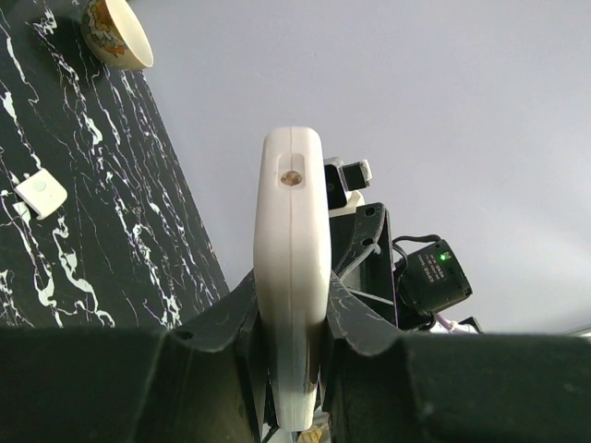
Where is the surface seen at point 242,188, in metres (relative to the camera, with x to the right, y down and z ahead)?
(-0.119, -0.079, 0.790)

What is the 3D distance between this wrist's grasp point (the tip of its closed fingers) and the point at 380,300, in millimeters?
108

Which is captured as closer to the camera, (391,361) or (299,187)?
(391,361)

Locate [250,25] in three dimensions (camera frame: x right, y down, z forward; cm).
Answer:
(-9.5, -41.2, 73.8)

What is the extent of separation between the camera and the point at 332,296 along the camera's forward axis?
10.4 cm

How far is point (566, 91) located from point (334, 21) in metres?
0.491

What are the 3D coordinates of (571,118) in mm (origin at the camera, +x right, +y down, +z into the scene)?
(562, -218, 730)

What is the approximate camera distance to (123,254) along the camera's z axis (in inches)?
17.04

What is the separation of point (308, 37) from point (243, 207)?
1.246ft

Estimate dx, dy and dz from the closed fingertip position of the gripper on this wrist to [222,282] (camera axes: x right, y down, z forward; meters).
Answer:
(-0.150, 0.098, 0.580)

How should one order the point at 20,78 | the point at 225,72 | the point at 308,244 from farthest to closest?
1. the point at 225,72
2. the point at 20,78
3. the point at 308,244

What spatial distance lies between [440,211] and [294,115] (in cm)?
37.6

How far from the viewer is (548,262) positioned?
0.783 m

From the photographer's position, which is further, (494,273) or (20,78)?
(494,273)

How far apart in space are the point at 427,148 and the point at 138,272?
23.93 inches

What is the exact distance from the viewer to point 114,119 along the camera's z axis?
0.524 m

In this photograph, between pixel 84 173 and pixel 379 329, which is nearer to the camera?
pixel 379 329

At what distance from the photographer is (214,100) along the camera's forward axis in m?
0.763

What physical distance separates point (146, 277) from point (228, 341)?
434 millimetres

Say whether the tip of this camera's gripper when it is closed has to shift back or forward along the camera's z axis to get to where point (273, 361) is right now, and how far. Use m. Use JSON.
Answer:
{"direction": "back", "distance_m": 0.054}

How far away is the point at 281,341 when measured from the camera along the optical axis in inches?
3.46

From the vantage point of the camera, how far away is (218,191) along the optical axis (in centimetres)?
79.2

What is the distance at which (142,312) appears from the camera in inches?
16.94

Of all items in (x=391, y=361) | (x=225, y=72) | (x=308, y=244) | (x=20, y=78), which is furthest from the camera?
(x=225, y=72)

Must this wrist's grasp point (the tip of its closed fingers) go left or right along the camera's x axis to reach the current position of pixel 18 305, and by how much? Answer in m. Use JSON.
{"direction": "left", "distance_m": 0.214}

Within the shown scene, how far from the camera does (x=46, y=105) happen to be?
38.7 cm

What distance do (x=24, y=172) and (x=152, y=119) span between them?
371mm
